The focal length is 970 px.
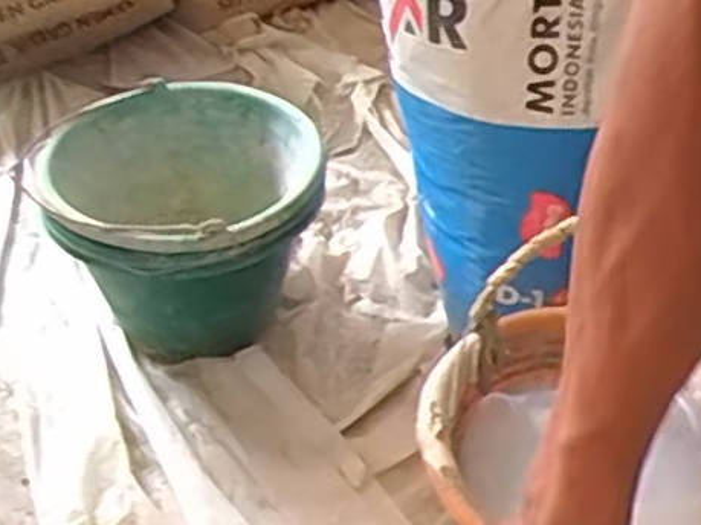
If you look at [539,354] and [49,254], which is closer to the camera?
[539,354]

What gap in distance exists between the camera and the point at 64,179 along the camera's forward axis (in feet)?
3.077

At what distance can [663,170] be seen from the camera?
33.6cm

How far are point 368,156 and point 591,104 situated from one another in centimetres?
51.8

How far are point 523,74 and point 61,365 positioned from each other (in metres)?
0.515

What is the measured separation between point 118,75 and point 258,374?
2.210 ft

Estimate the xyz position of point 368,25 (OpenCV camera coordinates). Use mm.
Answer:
(27, -358, 1459)

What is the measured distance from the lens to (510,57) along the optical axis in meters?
0.759

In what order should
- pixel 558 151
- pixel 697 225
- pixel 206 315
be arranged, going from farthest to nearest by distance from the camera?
pixel 206 315, pixel 558 151, pixel 697 225

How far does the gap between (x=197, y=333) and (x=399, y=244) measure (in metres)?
0.277

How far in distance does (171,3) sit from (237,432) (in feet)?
2.683

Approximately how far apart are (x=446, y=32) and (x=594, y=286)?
45.7cm

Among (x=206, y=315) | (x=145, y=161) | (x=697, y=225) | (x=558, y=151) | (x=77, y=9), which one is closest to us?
(x=697, y=225)

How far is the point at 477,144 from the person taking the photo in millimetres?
813

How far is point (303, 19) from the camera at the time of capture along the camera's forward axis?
5.198 feet

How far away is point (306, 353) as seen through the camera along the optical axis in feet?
3.205

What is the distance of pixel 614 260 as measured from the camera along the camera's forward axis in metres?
0.357

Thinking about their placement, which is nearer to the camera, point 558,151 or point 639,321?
point 639,321

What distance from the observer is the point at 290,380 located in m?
0.950

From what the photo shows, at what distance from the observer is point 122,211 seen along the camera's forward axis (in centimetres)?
99.4

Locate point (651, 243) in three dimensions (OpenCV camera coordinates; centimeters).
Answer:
(10.7, -0.7, 34.7)

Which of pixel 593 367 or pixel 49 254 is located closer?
pixel 593 367

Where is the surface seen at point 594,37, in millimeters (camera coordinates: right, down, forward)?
(187, -172, 746)
